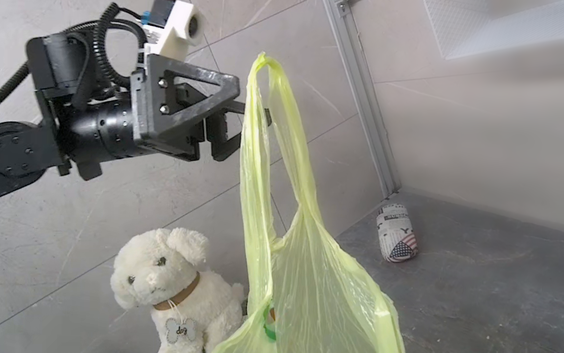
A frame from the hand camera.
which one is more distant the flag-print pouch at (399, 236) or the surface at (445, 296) flag-print pouch at (399, 236)
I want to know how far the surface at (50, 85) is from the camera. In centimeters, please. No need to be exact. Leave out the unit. 38
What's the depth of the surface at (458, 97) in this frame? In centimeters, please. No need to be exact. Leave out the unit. 70
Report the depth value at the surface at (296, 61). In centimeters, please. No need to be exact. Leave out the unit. 85
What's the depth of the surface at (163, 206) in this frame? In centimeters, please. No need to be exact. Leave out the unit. 78
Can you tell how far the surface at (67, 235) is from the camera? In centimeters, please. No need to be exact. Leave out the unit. 72
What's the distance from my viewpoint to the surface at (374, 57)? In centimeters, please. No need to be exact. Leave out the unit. 86
